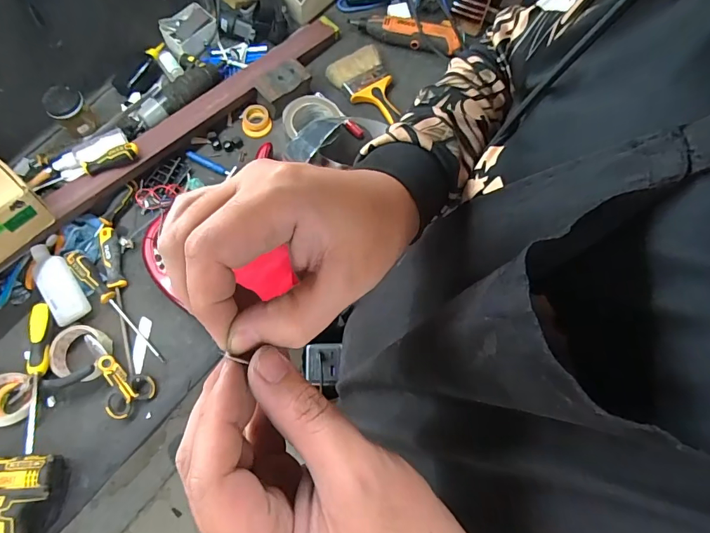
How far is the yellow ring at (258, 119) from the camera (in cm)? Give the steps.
Opposite edges: (256, 104), (256, 138)
Actual size across the line of sight ~ 6.9 cm
Size in pixels = 138 - 104 = 34 px
Focal length ~ 420 px
Depth = focal length * actual size / size in pixels = 420 * 6.9 / 34 = 85.2 cm
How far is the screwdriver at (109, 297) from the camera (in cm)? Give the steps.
Opposite edges: (69, 252), (164, 361)
Actual size across the line of sight ~ 25.0 cm
Size in pixels = sqrt((164 - 69)**2 + (361 - 252)**2) = 145 px
Depth = focal length * actual size / size in pixels = 420 * 25.0 / 145 = 72.4 cm
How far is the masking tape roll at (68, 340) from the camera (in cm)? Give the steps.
Opposite edges: (49, 352), (113, 352)
Actual size across the line of sight ~ 10.6 cm
Size in pixels = 113 - 49 = 64 px
Depth = focal length * actual size / size in pixels = 420 * 10.6 / 64 = 69.6 cm
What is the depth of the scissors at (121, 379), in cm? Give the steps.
Opposite edges: (95, 339), (119, 420)
Actual size across the line of sight ~ 13.6 cm
Size in pixels = sqrt((119 - 95)**2 + (420 - 339)**2) = 84 px
Depth = focal length * actual size / size in pixels = 420 * 13.6 / 84 = 68.0 cm
